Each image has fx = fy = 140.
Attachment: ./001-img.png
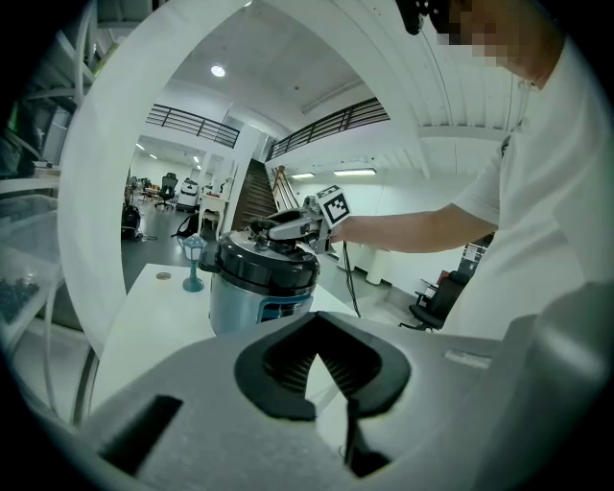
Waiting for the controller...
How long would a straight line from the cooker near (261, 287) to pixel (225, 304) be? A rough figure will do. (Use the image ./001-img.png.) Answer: 0.1m
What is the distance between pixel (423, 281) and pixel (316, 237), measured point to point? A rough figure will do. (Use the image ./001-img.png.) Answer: 3.0m
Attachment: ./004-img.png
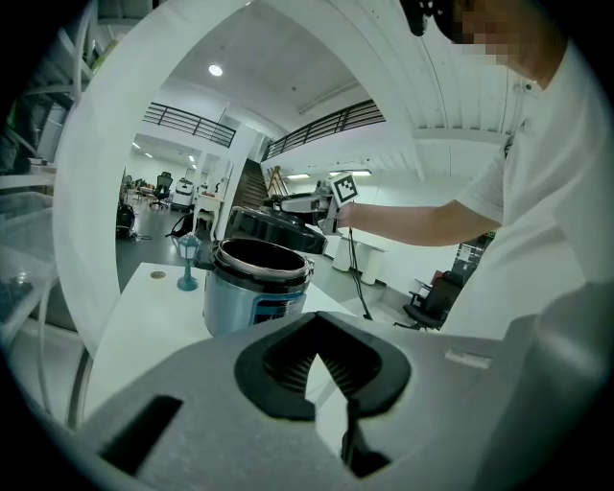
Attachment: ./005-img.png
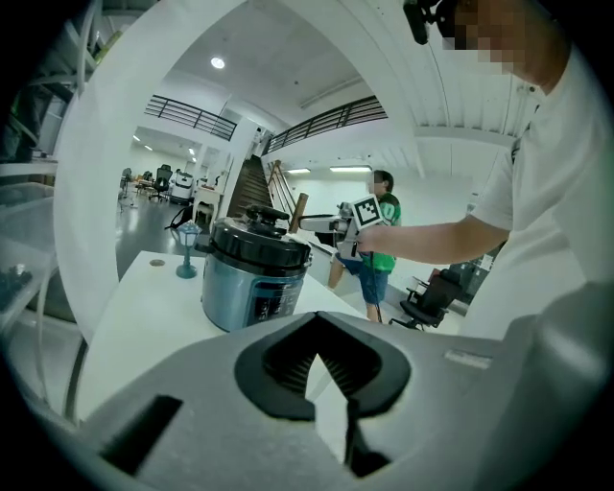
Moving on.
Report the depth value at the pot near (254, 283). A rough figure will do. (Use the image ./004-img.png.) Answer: 0.2m
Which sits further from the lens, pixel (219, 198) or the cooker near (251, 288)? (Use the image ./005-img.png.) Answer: Pixel (219, 198)
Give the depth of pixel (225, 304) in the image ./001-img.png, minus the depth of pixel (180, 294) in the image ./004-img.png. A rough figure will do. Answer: -0.1m
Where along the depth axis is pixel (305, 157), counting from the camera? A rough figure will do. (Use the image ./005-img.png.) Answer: 3.9m
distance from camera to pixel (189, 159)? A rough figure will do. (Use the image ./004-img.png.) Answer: 4.5m
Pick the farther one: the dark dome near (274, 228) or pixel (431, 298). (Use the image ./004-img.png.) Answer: Pixel (431, 298)
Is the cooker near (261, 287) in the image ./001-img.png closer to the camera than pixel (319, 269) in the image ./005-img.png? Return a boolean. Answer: True
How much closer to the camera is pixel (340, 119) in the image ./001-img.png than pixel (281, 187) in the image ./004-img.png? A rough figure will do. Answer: 1.3m
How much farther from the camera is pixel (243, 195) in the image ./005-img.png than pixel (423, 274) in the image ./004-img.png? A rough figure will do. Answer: 1.1m
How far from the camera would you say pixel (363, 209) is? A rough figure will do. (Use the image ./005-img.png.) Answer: 0.3m
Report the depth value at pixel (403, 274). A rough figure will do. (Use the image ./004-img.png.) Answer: 2.6m
